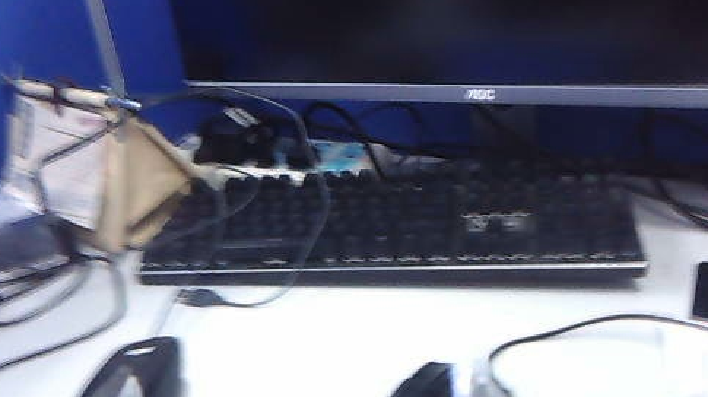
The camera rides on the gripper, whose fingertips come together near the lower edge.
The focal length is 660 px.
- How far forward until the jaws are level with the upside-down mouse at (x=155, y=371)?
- 225 mm.
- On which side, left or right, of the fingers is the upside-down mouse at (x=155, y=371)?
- Left.
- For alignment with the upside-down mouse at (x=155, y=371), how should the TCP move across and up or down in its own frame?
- 131 mm left, 291 mm down.
